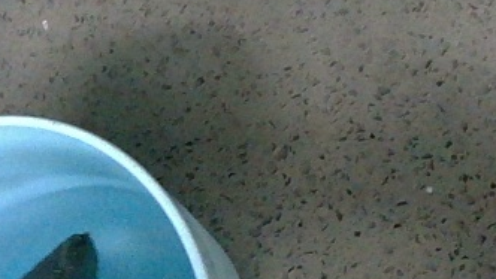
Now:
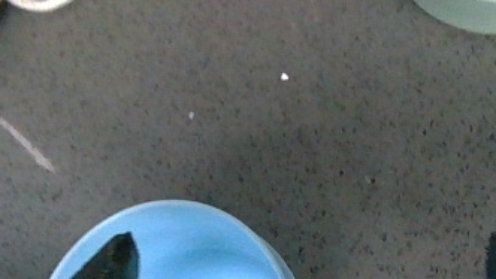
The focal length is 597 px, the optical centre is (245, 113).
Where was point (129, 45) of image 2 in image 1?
out of view
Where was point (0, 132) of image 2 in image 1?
out of view
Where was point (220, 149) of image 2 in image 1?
out of view
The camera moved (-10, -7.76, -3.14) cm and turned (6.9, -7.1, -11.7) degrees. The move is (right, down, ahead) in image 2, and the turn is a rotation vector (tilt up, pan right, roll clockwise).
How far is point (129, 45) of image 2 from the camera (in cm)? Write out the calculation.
Same point in image 1: out of view, so can't triangulate
Estimated depth ≈ 31.1 cm
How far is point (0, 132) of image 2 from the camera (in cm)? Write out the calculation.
Same point in image 1: out of view, so can't triangulate
Estimated depth ≈ 30.9 cm
